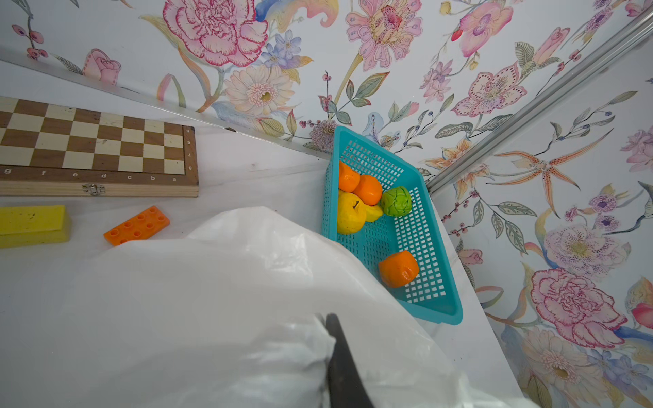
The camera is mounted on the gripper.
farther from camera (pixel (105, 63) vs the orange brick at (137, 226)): pixel (105, 63)
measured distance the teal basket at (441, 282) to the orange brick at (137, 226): 486 millimetres
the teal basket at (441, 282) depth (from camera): 417 millimetres
